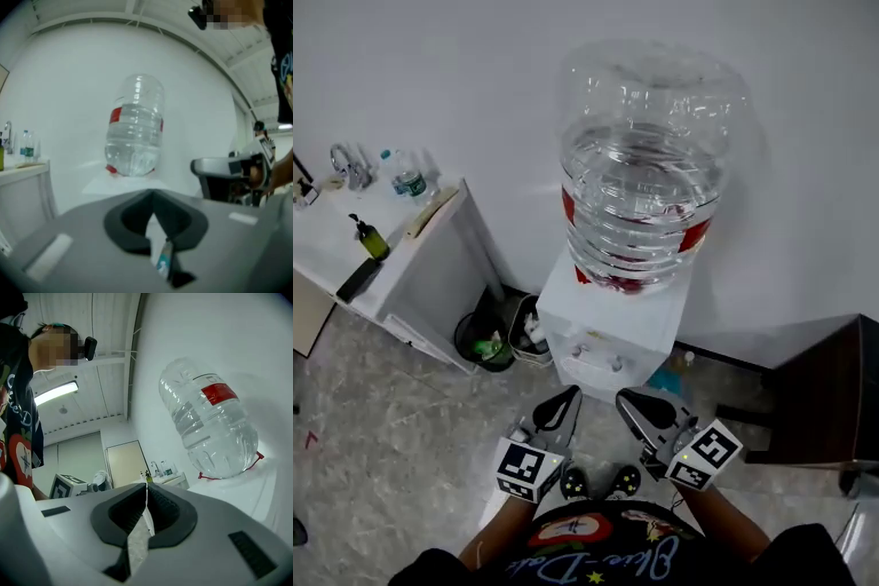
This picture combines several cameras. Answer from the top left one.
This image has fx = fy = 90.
closest to lens, the spot at (191,155) or the bottle located at (135,126) = the bottle located at (135,126)
camera depth of the spot at (192,98) = 743 mm
farthest of the spot at (160,127) and the spot at (204,130) = the spot at (204,130)
the spot at (195,185) distance from lens = 699 mm
depth margin the spot at (177,171) over the spot at (133,98) = 367 mm
